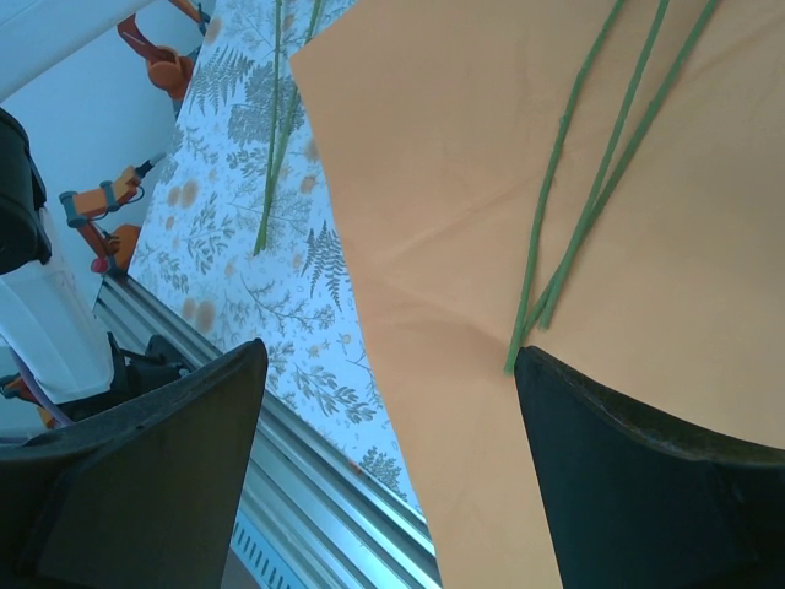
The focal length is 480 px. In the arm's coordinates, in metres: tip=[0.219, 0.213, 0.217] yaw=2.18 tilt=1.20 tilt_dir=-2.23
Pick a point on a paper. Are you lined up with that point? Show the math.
Paper: pixel (437, 97)
Where the gripper would land if it went straight down: (585, 380)
Error right in the image ≈ -0.103 m
Error up in the image ≈ 0.242 m
Image right, in the arm's axes = (cos(yaw), sin(yaw)) = (cos(2.18), sin(2.18)) = (-0.572, 0.820)
Image up, in the arm's axes = (-sin(yaw), cos(yaw)) = (-0.820, -0.572)
Move = error right · image right + error up · image up = -0.103 · (-0.572, 0.820) + 0.242 · (-0.820, -0.572) = (-0.140, -0.223) m
New position = tip + move = (0.219, 0.213) + (-0.140, -0.223) = (0.079, -0.010) m
Length of the move = √((-0.140)² + (-0.223)²) = 0.263 m
Lined up (within 0.02 m)? 0.263 ≥ 0.02, so no
